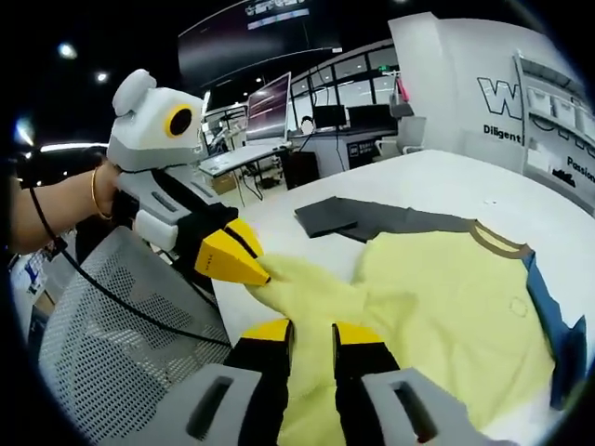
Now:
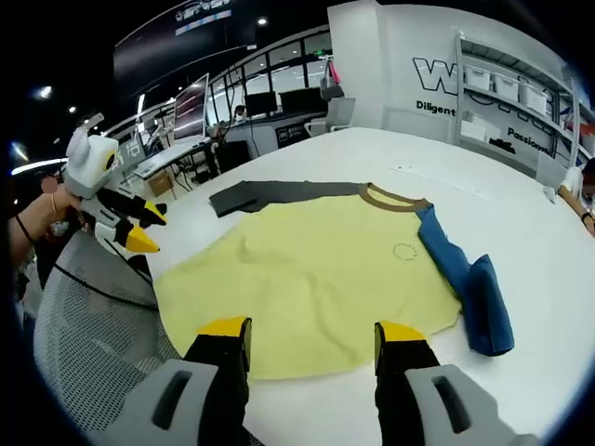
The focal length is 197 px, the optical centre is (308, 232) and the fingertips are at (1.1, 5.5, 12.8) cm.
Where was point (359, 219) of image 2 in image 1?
[473, 263]
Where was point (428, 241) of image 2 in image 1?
[535, 295]
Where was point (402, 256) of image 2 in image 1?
[517, 312]
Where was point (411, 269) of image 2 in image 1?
[526, 328]
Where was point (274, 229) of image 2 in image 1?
[392, 267]
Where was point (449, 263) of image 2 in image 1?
[553, 322]
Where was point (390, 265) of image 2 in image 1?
[509, 321]
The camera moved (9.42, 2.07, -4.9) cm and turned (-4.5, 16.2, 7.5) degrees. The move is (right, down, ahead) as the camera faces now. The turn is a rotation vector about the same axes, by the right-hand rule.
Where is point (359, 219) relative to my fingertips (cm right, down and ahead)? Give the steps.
Same point in image 1: (473, 263)
Lens distortion: too large to triangulate
Depth by eye: about 30.7 cm
Right of the camera = (x - centre x) * depth / focal length = (359 - 308) * 30.7 / 197 = 7.9 cm
Down from the camera = (y - centre y) * depth / focal length = (219 - 232) * 30.7 / 197 = -2.0 cm
From the fingertips = (right, down, depth) - fingertips = (7.9, -2.0, 30.7) - (1.1, 5.5, 12.8) = (6.8, -7.5, 17.9) cm
Between the fingers? no
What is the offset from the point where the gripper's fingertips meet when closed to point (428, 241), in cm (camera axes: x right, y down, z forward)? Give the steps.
Same point in image 1: (535, 295)
Lens distortion: too large to triangulate
Depth by eye: about 24.4 cm
Right of the camera: about 17.0 cm
Down from the camera: about 1.2 cm
From the fingertips = (right, down, depth) - fingertips = (17.0, 1.2, 24.4) - (1.1, 5.5, 12.8) = (15.9, -4.3, 11.6) cm
Between the fingers? no
